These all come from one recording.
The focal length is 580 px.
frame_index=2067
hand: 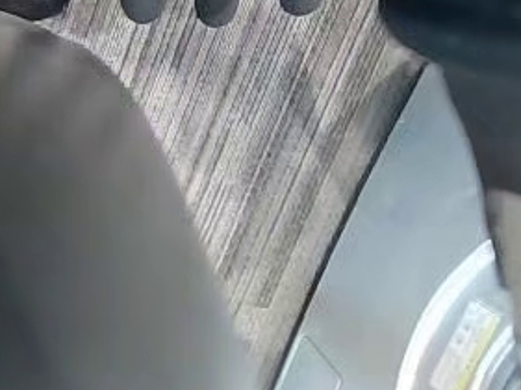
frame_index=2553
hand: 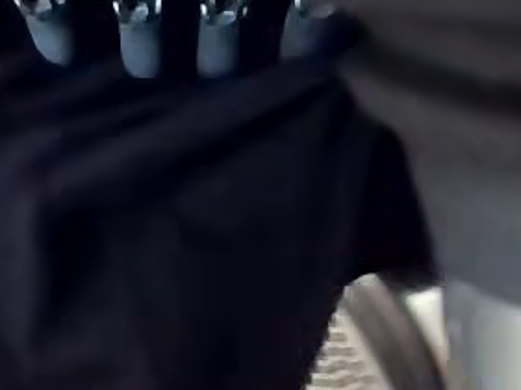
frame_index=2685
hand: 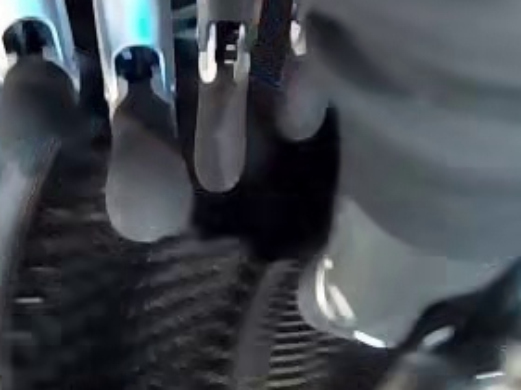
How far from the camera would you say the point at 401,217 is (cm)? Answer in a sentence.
The range from the camera to the point at 401,217 is 8.8cm.
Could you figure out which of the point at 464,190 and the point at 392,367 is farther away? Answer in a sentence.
Ranking the point at 464,190 and the point at 392,367 by depth, the farther comes out as the point at 392,367.
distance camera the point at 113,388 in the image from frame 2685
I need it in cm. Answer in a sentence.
From the look of it, the point at 113,388 in the image from frame 2685 is 13.7cm from the camera.
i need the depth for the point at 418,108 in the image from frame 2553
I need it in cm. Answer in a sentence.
The camera's distance to the point at 418,108 in the image from frame 2553 comes out to 7.4cm.
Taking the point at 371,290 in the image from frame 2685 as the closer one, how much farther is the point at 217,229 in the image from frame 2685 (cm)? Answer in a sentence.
The point at 217,229 in the image from frame 2685 is farther from the camera than the point at 371,290 in the image from frame 2685 by 4.4cm.
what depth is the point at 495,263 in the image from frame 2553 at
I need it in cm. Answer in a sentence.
Measured from the camera, the point at 495,263 in the image from frame 2553 is 8.3cm away.
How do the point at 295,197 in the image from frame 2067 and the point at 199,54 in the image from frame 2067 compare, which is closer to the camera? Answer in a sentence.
Depth-wise, of the point at 295,197 in the image from frame 2067 and the point at 199,54 in the image from frame 2067, the nearer is the point at 199,54 in the image from frame 2067.
